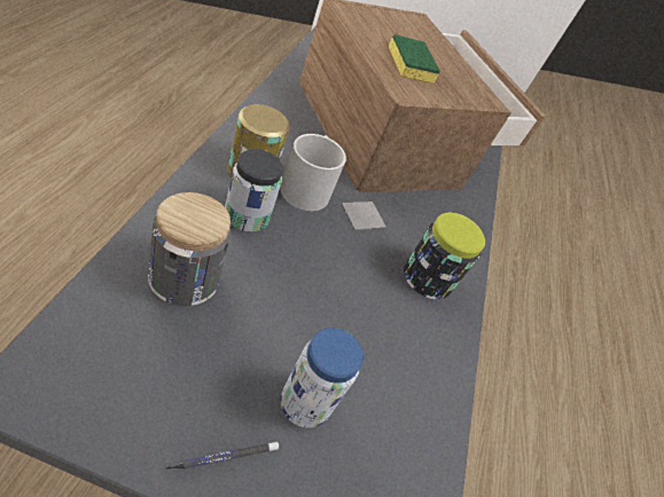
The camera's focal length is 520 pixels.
Taking the jar located at (188, 249) as the reference, how far behind it is the mug located at (309, 179) in depth? -> 20.9 centimetres.
the camera and the sponge located at (413, 58) more than 35 centimetres apart? True or false? -> True.
What is the depth value of the spot at (317, 144)? -> 81.0 centimetres.
Is the camera more than 220 centimetres away from the spot at (310, 127)? True or false? -> False.
